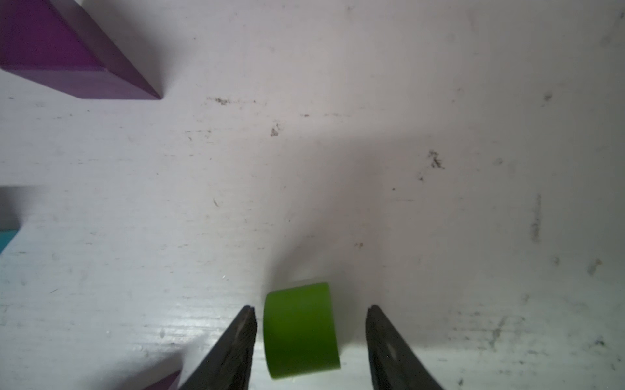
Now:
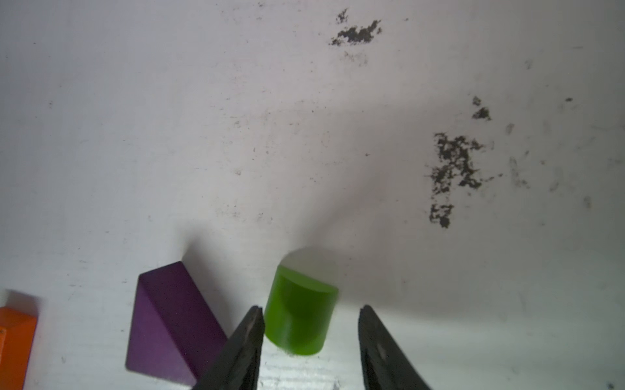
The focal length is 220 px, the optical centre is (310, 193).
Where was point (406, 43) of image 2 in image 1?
out of view
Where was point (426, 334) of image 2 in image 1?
[372, 66]
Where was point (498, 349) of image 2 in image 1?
[444, 74]
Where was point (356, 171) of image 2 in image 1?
out of view
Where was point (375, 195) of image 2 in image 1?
out of view
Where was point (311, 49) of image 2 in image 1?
out of view
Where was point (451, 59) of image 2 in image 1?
out of view
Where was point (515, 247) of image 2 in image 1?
out of view
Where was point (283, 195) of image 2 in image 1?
out of view
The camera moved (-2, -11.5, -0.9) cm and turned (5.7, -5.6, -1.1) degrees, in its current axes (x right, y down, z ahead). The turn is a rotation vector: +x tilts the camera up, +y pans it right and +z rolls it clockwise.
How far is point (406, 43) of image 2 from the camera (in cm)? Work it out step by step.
Match in image 1: out of view, so can't triangulate
Depth ≈ 12.7 cm
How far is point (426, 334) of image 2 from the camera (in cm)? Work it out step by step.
Match in image 1: (372, 66)
Lens distortion: small, but non-square pixels can throw off triangulation
Depth ≈ 11.5 cm
